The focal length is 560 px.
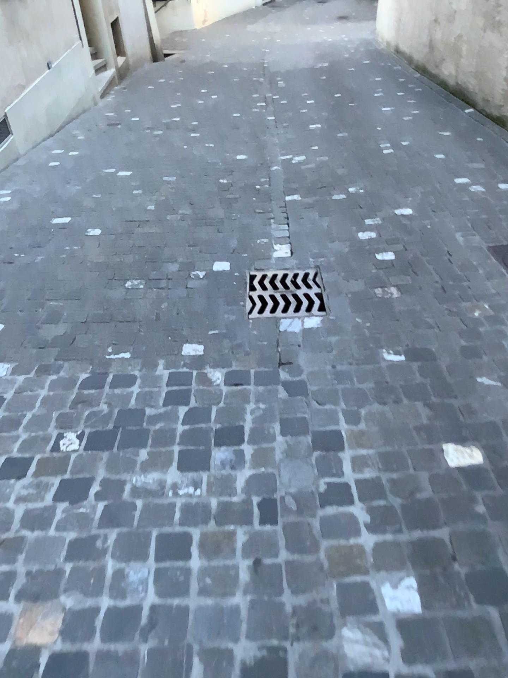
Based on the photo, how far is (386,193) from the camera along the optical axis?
3807 millimetres

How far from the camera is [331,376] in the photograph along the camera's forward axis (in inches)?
82.5

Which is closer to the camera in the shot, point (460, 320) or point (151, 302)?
point (460, 320)

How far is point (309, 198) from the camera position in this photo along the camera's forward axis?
3873 millimetres

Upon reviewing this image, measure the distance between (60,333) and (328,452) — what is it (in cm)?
134

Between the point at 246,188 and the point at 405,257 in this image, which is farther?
the point at 246,188

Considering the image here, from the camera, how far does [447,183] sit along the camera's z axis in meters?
3.89

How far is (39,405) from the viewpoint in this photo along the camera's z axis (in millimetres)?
2025

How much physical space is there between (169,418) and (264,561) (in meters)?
0.66

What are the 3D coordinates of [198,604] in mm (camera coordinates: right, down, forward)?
(-129, 644, 1330)

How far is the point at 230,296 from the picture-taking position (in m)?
2.71

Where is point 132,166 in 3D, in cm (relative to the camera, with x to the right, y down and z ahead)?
(-103, -140, 478)

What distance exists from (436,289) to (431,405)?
0.87 m

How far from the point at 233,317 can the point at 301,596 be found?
1.39m

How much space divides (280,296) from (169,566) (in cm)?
151

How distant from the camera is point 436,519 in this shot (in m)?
1.50

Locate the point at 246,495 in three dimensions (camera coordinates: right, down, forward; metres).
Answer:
(-0.02, 0.47, 1.62)

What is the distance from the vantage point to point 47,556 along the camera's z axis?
1.46 m

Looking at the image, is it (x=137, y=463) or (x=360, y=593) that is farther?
(x=137, y=463)

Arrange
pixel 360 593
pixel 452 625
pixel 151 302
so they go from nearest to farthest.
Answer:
pixel 452 625, pixel 360 593, pixel 151 302

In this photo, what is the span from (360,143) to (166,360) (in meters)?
3.50

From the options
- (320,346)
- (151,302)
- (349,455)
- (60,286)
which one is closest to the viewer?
(349,455)

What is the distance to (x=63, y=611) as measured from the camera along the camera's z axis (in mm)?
1321
